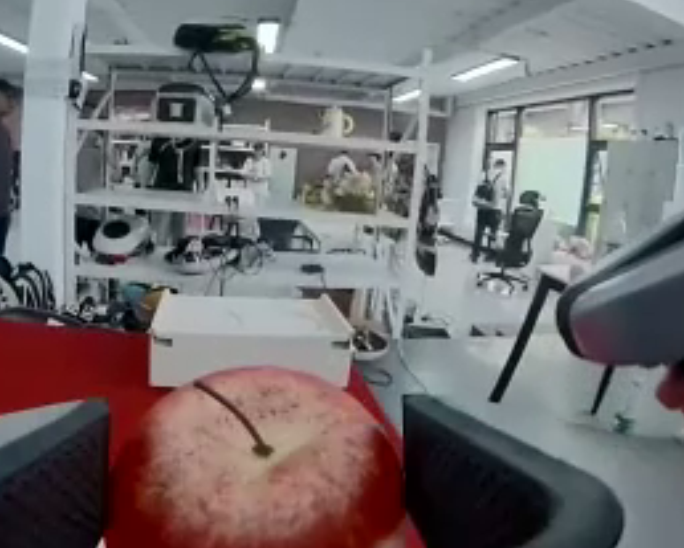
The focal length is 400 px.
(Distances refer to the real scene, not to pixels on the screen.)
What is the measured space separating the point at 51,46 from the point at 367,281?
2234 millimetres

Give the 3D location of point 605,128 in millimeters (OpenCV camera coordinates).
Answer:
(3600, -1793, 4834)

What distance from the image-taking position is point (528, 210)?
464.8 cm

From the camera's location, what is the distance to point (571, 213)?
5.562 meters

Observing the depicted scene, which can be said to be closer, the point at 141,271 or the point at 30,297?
the point at 30,297

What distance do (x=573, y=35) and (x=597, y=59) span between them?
1.034m

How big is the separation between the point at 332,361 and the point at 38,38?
224.5 centimetres

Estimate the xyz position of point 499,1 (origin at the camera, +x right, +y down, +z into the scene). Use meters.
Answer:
(1.510, -2.342, 3.039)

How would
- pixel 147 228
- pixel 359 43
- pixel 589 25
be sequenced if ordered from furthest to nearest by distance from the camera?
pixel 359 43 → pixel 589 25 → pixel 147 228

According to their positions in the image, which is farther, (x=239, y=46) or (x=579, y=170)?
(x=579, y=170)

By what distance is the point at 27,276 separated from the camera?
164.7 centimetres

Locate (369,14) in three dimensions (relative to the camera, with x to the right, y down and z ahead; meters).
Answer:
(0.367, -2.554, 3.503)

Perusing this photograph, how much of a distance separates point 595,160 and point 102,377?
243.16 inches

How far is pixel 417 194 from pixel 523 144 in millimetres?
4903

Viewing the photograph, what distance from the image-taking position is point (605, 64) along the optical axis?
169.11 inches

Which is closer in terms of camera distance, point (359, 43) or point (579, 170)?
point (359, 43)

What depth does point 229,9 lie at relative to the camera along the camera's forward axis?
3473 millimetres

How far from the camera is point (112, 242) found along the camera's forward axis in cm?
208.3

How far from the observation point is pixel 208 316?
500mm

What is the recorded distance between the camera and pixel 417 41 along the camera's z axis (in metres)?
4.326

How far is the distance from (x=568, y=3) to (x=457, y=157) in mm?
3383

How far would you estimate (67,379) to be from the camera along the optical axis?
41.9cm

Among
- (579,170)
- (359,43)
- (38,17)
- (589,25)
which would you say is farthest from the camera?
(579,170)
